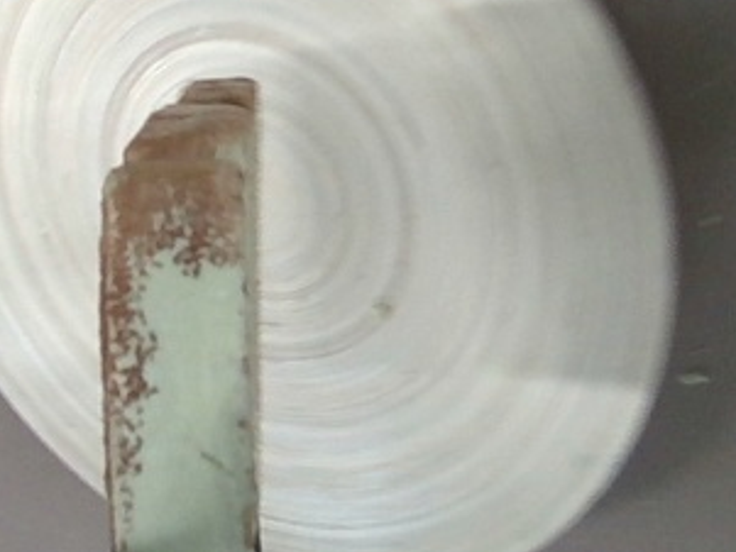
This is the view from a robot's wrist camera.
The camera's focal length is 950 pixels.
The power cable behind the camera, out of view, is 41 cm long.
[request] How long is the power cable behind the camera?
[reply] The power cable is 41 cm long.
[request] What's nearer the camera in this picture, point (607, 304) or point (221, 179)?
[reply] point (221, 179)
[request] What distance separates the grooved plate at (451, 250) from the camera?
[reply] 0.314 m
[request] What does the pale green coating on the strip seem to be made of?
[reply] It seems to be paint that has worn away in places.
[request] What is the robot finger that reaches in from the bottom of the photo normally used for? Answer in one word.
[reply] Gripping
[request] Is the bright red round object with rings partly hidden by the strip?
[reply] The round object with rings is partly hidden by the strip, but it is whitish, not bright red.
